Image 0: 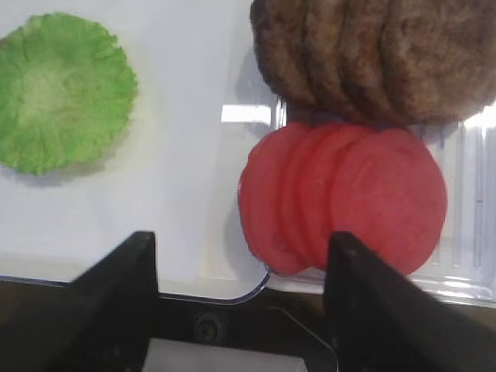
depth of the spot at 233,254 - 0.30 m.
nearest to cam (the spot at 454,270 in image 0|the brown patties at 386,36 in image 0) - The brown patties at 386,36 in image 0.
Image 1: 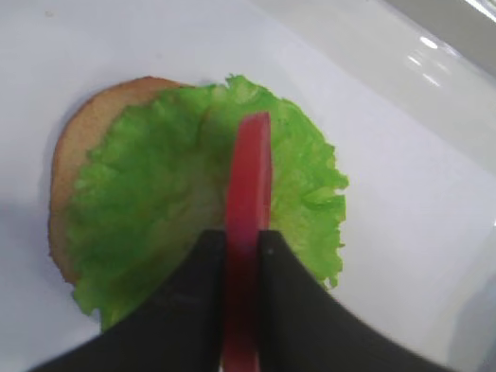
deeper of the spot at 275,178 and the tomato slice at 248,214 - The spot at 275,178.
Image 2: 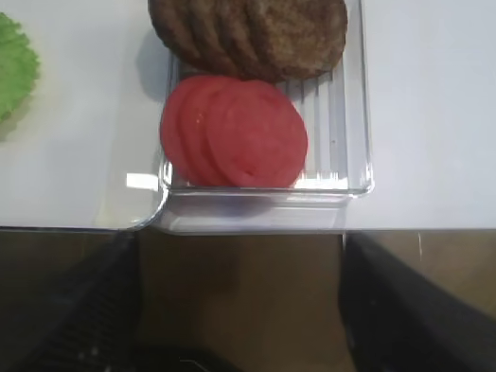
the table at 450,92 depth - 0.35 m.
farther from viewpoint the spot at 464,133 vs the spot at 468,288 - The spot at 468,288.
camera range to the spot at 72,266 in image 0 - 0.32 m.
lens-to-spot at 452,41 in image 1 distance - 0.21 m.
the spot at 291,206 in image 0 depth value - 0.24 m.
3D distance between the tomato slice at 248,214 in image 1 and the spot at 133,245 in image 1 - 0.08 m.
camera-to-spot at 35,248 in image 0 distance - 0.32 m.
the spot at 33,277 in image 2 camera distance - 1.10 m.
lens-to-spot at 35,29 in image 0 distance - 0.32 m.
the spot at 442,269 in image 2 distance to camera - 1.05 m.
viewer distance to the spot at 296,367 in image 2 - 1.05 m.
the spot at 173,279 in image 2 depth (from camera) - 1.11 m.
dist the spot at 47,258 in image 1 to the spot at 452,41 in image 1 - 0.21 m.
